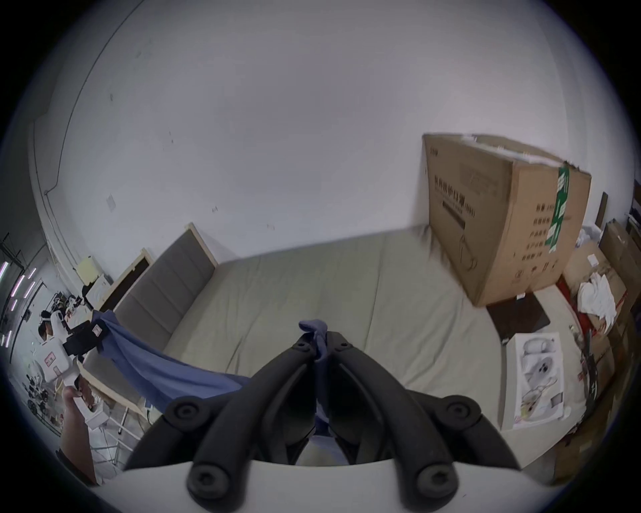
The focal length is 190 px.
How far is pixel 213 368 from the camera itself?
0.609 m

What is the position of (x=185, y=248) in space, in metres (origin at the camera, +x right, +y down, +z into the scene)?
(-0.904, -0.052, 1.068)

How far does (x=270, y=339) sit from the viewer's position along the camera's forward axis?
26.54 inches

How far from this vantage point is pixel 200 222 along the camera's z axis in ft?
3.775

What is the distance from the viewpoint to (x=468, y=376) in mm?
357

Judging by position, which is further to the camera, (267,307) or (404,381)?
(267,307)

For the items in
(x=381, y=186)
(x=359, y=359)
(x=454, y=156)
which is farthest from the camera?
(x=381, y=186)

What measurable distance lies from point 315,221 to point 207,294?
0.816 metres

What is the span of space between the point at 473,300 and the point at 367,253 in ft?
1.758

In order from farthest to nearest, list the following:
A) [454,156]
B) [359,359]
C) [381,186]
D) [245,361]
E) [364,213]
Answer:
1. [364,213]
2. [381,186]
3. [245,361]
4. [454,156]
5. [359,359]

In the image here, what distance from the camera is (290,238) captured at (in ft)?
3.798

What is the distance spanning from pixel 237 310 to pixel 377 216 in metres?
0.887

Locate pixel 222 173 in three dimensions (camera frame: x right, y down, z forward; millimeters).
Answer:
(-564, -481, 931)

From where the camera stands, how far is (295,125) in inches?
29.93

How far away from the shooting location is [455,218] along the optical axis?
62.2cm

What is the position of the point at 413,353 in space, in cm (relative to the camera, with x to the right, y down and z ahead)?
(28.2, 29.4, 48.4)

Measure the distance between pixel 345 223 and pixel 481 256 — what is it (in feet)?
2.381

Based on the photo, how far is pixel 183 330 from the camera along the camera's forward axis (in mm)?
837

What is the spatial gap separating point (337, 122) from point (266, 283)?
0.877m

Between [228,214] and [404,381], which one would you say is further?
[228,214]

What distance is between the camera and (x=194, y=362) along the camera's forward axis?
650mm

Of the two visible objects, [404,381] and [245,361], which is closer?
[404,381]

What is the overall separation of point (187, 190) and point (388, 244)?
4.241ft
